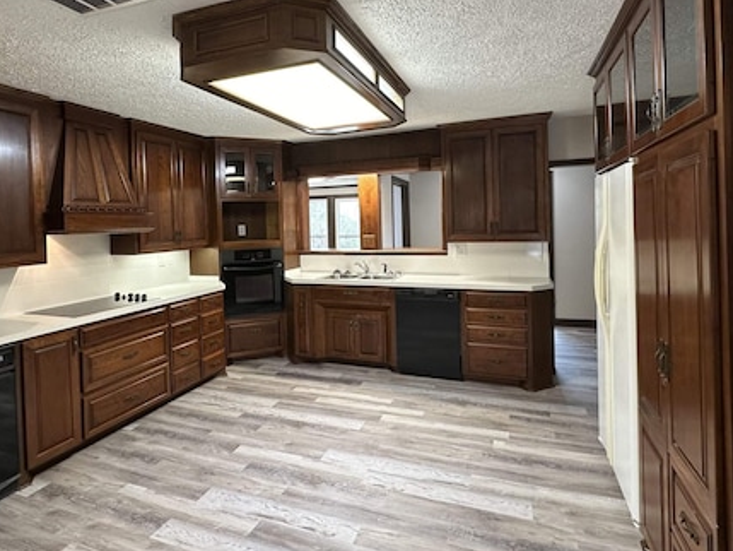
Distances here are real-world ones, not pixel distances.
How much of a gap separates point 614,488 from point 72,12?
3572 mm

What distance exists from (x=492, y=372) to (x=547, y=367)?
18.5 inches

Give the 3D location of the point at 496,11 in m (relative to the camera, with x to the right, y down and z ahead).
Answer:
(0.58, -1.19, 1.91)

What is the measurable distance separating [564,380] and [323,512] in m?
2.82

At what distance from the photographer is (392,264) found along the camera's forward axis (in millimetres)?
5119

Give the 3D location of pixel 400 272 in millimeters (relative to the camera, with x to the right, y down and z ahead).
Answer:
(359, -62, 5050)

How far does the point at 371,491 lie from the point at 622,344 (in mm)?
1536

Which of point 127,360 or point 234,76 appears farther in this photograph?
point 127,360

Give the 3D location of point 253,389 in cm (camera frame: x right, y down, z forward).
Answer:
(-106, 102, 420)

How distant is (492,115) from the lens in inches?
160

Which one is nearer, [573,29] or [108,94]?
[573,29]

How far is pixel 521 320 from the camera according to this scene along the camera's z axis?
162 inches

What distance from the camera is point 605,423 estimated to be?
2.89 metres

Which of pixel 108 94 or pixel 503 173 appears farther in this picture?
pixel 503 173

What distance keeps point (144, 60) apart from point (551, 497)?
3240 mm

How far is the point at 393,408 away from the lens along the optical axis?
3.79m

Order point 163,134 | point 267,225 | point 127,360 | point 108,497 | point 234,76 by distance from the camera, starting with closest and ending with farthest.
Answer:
point 234,76, point 108,497, point 127,360, point 163,134, point 267,225

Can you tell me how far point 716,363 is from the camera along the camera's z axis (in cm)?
130

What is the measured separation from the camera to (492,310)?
4.18m

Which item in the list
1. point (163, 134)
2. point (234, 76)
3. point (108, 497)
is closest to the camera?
point (234, 76)

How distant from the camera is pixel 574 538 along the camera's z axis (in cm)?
231

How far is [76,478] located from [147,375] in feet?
3.06

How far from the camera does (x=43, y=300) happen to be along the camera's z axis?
131 inches
